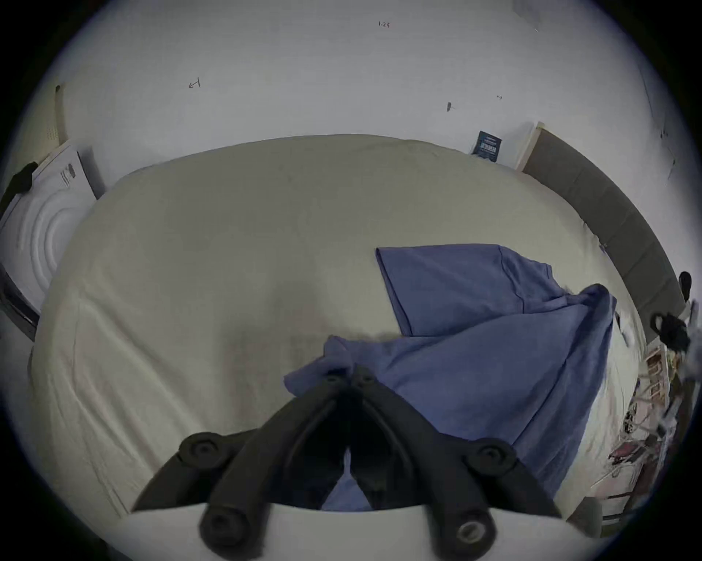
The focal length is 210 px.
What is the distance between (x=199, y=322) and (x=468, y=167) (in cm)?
81.0

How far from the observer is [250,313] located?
19.5cm

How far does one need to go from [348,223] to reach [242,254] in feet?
0.51

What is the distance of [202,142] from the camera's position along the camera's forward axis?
1.777ft

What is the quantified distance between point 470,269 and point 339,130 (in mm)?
721

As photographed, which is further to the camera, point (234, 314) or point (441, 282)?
point (441, 282)

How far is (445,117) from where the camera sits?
0.65 metres

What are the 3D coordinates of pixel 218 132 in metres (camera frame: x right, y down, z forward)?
(-0.499, -0.558, 0.538)

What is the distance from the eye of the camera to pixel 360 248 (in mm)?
266

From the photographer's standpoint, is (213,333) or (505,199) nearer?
(213,333)

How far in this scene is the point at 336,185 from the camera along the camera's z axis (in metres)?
0.36

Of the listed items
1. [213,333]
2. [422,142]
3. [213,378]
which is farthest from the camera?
[422,142]

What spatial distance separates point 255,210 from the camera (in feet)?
0.97

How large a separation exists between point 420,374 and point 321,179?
370 mm

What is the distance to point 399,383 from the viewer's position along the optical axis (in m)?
0.16

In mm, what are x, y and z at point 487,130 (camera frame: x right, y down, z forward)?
(671, -746, 695)

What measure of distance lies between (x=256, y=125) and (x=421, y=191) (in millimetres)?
651

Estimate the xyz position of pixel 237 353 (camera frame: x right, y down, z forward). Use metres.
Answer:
(-0.108, 0.068, 0.170)

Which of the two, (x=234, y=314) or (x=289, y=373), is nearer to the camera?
(x=289, y=373)

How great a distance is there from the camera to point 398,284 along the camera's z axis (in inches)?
8.89

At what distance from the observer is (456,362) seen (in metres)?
0.18

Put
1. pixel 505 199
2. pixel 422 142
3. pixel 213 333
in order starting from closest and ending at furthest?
pixel 213 333 → pixel 505 199 → pixel 422 142

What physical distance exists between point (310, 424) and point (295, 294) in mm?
162
